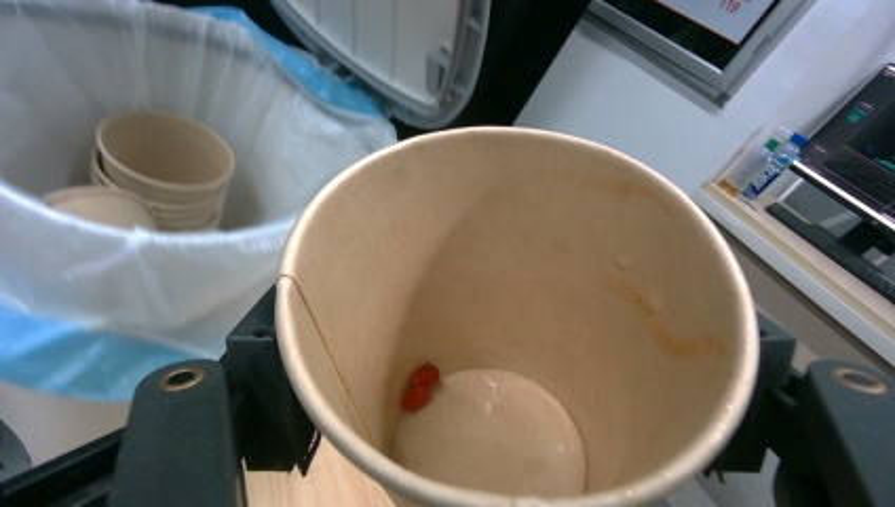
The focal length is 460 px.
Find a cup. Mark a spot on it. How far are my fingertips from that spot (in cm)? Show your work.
Where the fingertips would meet: pixel (482, 280), depth ≈ 11.2 cm
Cup: pixel (518, 263), depth ≈ 12.7 cm
Ahead = object depth − fingertip depth = 12.7 − 11.2 = 1.5 cm
Right of the fingertips ≈ 1.1 cm
Down from the fingertips ≈ -0.4 cm
Distance = √(ahead² + right² + down²) = √(1.5² + 1.1² + (-0.4)²) = 1.9 cm
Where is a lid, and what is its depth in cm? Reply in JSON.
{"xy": [391, 41], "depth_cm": 25.5}
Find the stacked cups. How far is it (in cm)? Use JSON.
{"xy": [163, 163], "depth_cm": 30.7}
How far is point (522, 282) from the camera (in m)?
0.131
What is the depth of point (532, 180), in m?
0.105
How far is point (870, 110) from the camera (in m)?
1.312
